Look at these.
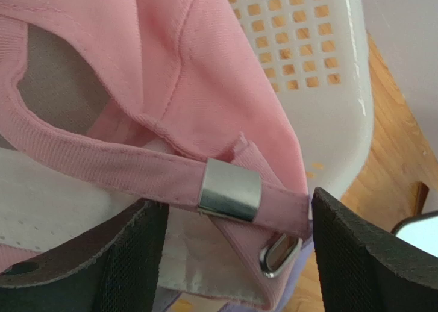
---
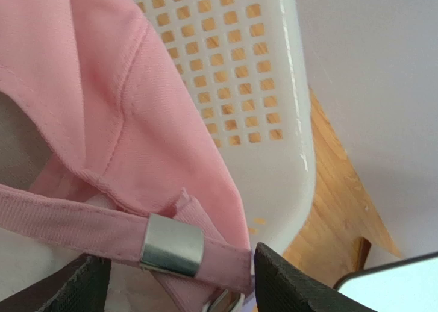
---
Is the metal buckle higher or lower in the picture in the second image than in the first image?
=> lower
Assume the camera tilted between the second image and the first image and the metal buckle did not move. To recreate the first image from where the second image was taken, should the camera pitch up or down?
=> down
